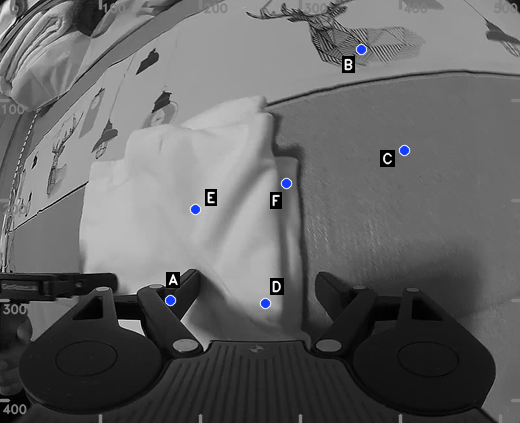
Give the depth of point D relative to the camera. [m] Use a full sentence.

The distance from the camera to point D comes out to 0.133 m.

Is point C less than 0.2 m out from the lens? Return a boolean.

true

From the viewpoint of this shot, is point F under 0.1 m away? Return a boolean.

false

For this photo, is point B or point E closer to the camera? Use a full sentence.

For point B versus point E, closer to the camera is point E.

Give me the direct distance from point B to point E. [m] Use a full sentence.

The distance separating point B and point E is roughly 0.217 m.

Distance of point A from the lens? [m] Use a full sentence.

By my estimate, point A is 0.102 m from the camera.

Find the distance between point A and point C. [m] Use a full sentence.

The direct distance between point A and point C works out to 0.178 m.

